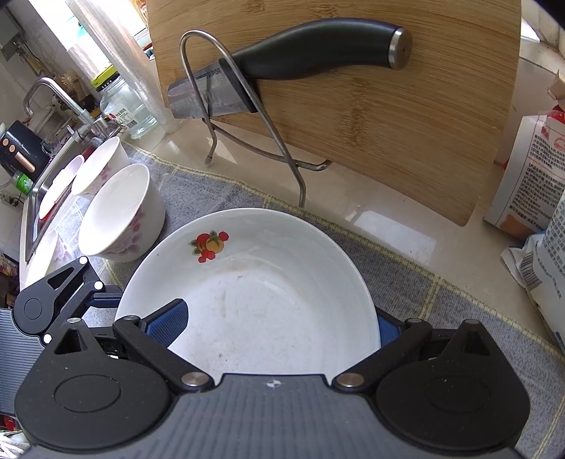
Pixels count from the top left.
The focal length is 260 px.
As the crow flies, the surface at [188, 209] to the upright bamboo cutting board at pixel [388, 105] is 0.21m.
Checking the surface at [398, 241] against the upright bamboo cutting board at pixel [388, 105], the farther from the camera turns out to be the surface at [398, 241].
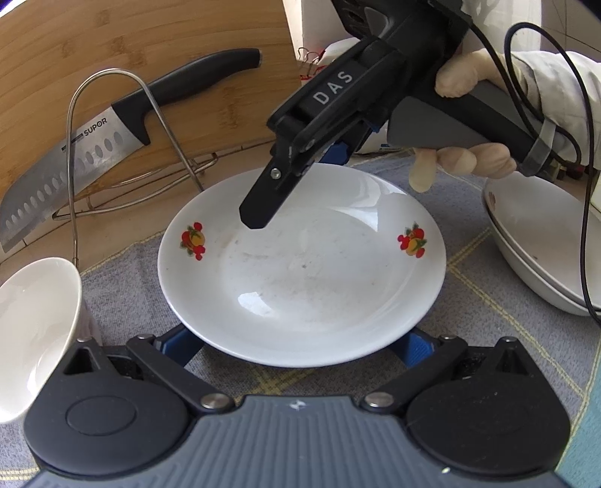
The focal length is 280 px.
As the crow flies, the plate at pixel [300, 270] to the grey mat at pixel [488, 300] is 0.13m.
Checking the surface at [75, 350] against the grey mat at pixel [488, 300], the farther from the camera turns out to be the grey mat at pixel [488, 300].
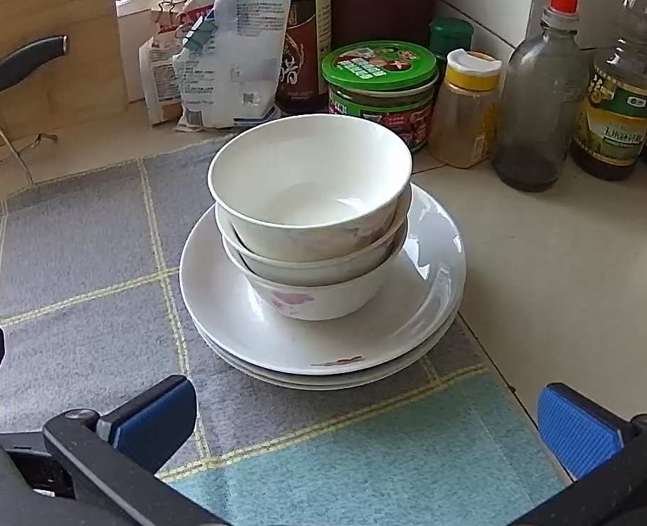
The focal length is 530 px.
As the crow flies, the yellow-capped jar at pixel [470, 106] to the green-lidded jar at pixel [380, 85] is 0.08m.
Checking the plates at pixel [423, 299] against the yellow-capped jar at pixel [470, 106], the farther from the camera turns out to be the yellow-capped jar.
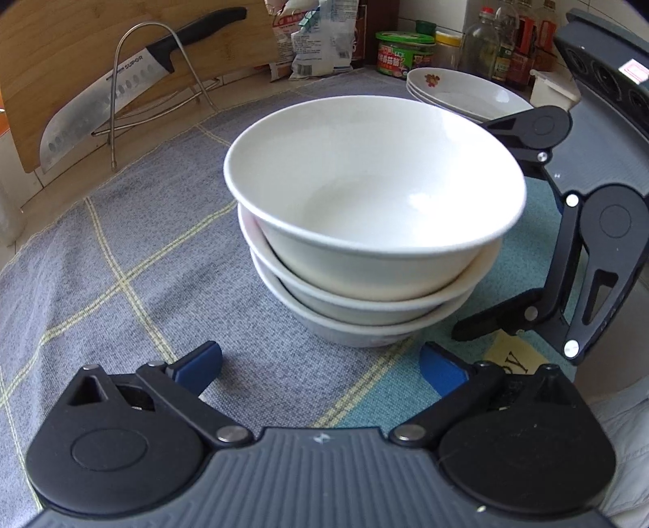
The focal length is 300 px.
As the crow flies, the green-lidded jar at pixel [404, 53] to the surface at [279, 158] is 0.42m.
Checking the surface at [141, 208] against the surface at [103, 313], the farther from the camera turns out to be the surface at [141, 208].
